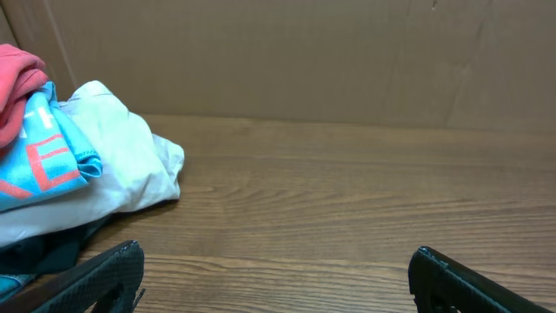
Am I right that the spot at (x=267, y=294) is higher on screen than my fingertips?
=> No
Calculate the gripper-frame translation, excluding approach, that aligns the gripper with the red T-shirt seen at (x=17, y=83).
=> Left: 25.8cm / up: 1.7cm
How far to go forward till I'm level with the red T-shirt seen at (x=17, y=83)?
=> 20.9cm
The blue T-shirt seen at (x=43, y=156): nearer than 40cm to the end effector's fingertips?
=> Yes
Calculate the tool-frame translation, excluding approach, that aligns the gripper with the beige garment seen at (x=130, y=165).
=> Left: 16.7cm / down: 7.6cm
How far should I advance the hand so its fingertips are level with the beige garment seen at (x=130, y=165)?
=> 20.9cm
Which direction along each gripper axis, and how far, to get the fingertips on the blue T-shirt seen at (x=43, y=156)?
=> Left: 20.0cm / down: 3.2cm / forward: 14.3cm
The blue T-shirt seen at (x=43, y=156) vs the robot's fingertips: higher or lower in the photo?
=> Higher
